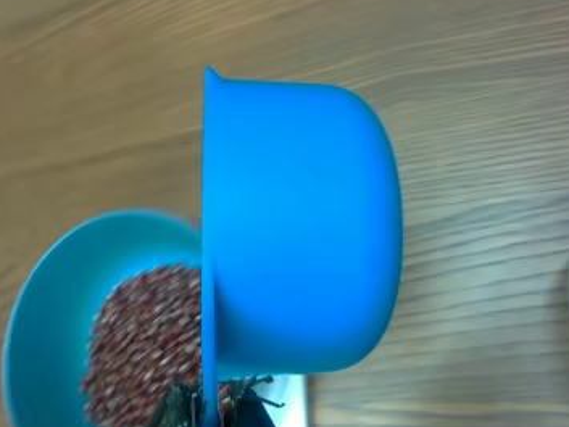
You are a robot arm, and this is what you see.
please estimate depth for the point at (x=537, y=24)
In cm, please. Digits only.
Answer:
36.3
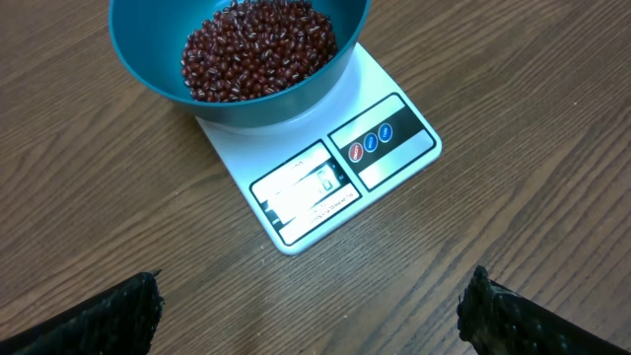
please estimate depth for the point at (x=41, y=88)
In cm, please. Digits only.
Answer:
31.6
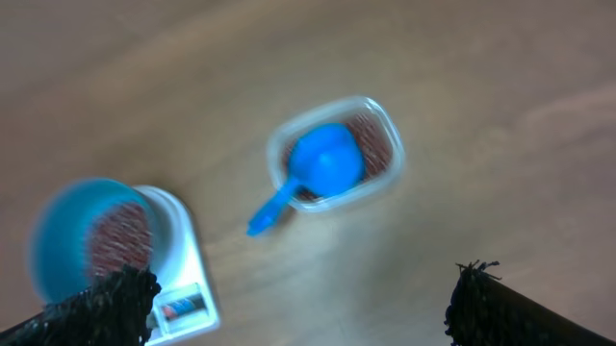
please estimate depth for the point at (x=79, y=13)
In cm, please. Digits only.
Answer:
45.9
